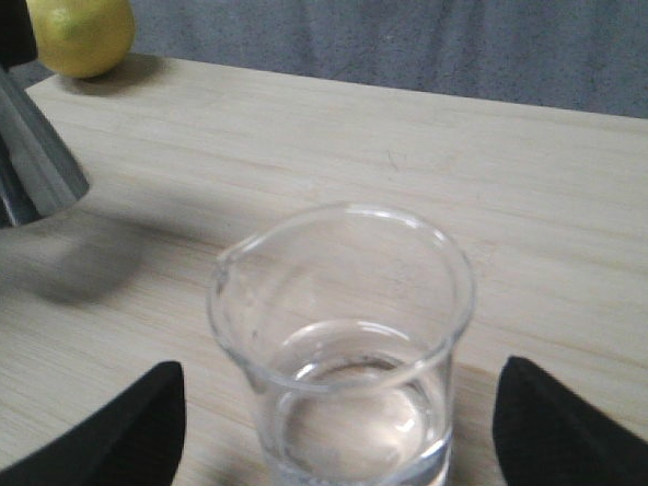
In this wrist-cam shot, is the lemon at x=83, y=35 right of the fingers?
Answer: No.
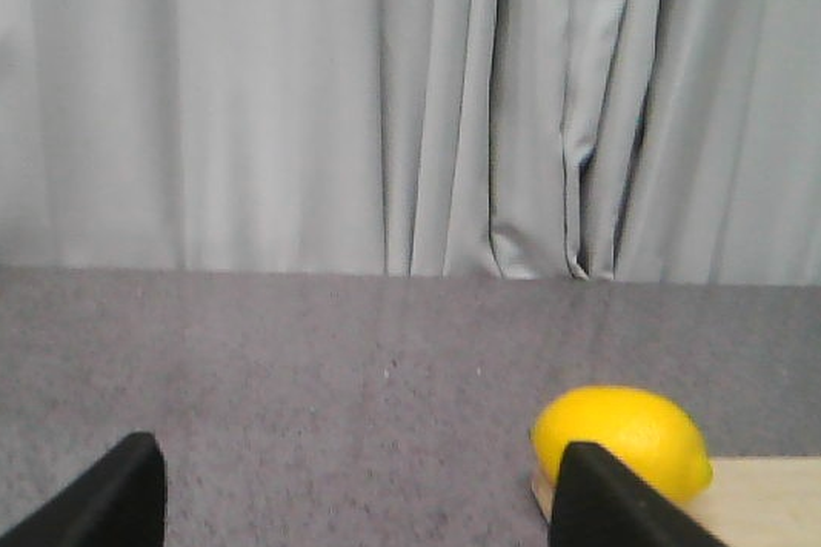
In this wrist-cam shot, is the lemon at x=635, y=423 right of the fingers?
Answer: Yes.
